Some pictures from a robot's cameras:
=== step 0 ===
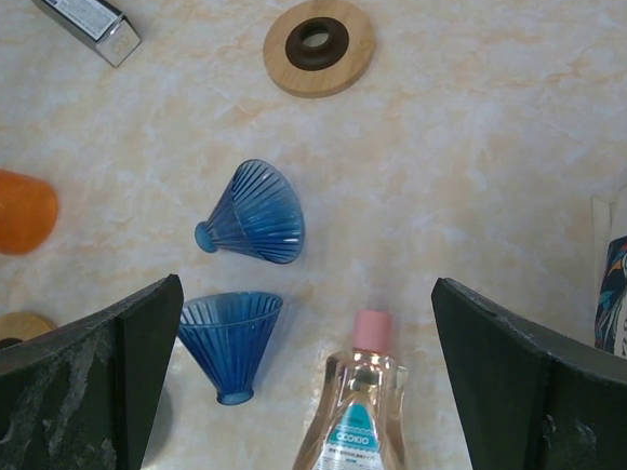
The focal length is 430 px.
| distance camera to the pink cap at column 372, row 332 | 327 millimeters |
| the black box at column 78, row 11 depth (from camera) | 494 millimeters |
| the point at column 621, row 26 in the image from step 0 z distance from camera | 398 millimeters |
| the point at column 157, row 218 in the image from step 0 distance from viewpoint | 441 millimeters |
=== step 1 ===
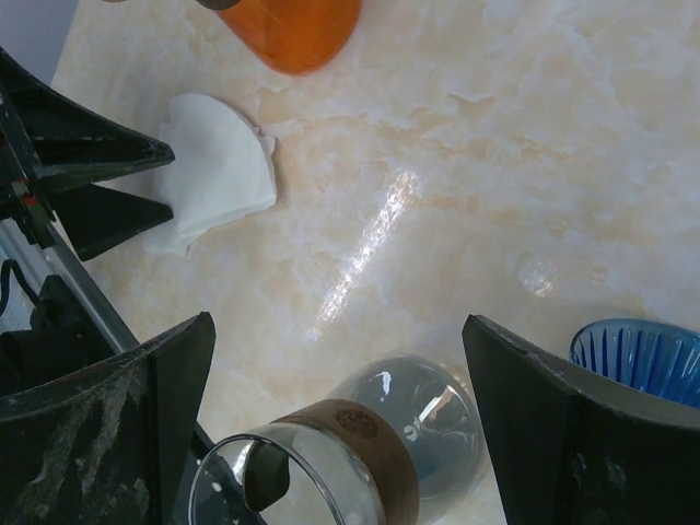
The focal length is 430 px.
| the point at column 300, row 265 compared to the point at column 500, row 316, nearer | the point at column 500, row 316 |
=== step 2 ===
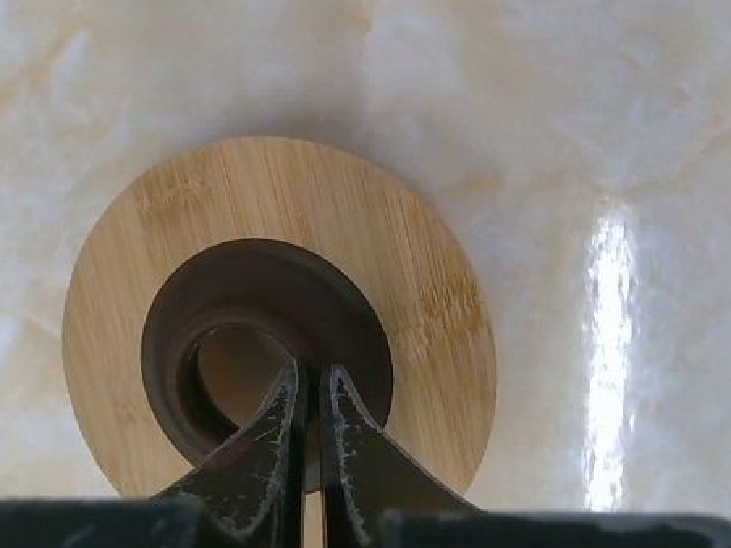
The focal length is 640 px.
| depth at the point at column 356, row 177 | 153 millimeters |
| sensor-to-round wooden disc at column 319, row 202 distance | 154 millimeters |
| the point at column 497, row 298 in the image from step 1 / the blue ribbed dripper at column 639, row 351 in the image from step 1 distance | 68 millimeters |
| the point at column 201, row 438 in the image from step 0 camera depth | 370 millimeters |
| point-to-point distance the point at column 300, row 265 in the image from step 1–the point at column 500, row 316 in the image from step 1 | 137 millimeters |
